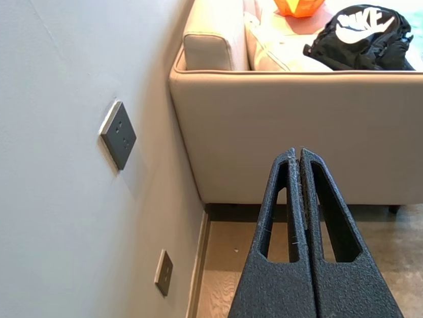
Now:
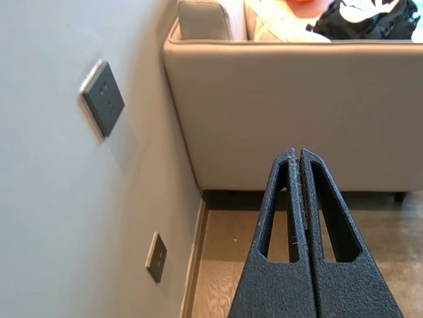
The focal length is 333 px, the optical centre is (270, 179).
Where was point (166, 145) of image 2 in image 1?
[172, 167]
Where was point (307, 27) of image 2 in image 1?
[305, 47]
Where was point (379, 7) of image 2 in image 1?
[374, 27]
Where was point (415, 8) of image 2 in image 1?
[408, 28]
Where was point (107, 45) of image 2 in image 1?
[121, 84]
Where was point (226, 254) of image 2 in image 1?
[227, 264]
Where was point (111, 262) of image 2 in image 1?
[126, 283]
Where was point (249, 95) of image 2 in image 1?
[250, 119]
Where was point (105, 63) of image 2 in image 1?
[120, 104]
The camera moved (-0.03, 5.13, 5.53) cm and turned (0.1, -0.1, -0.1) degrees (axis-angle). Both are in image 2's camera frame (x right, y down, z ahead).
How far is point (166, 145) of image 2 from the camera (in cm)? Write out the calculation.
Match in image 1: (172, 167)
Lens distortion: small
With the camera's turn undone = (172, 167) rotated by (-0.1, 0.1, 0.1) degrees = (173, 167)
Disparity in y = 167 - 145 = 22 px
Pixels from centre = 167 - 179 = -12 px
Depth = (focal length * move down - pixels from centre * move ahead) / disparity = (333 * 5.13 - (-12) * 5.53) / 22 = (1708.29 - (-66.36)) / 22 = 1774.65 / 22 = 80.7 cm
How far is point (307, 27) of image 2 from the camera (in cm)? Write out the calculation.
Match in image 1: (305, 47)
Lens distortion: small
With the camera's turn undone = (305, 47) rotated by (-0.1, 0.1, 0.1) degrees = (306, 48)
Disparity in y = 48 - 27 = 21 px
Pixels from centre = 48 - 179 = -131 px
Depth = (focal length * move down - pixels from centre * move ahead) / disparity = (333 * 5.13 - (-131) * 5.53) / 21 = (1708.29 - (-724.43)) / 21 = 2432.72 / 21 = 115.8 cm
